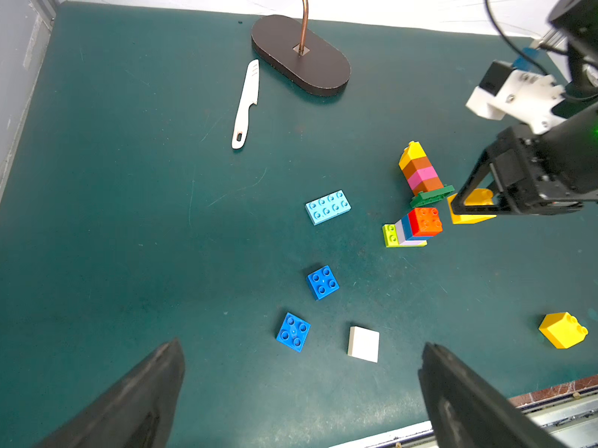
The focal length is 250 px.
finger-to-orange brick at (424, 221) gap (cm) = 28.5
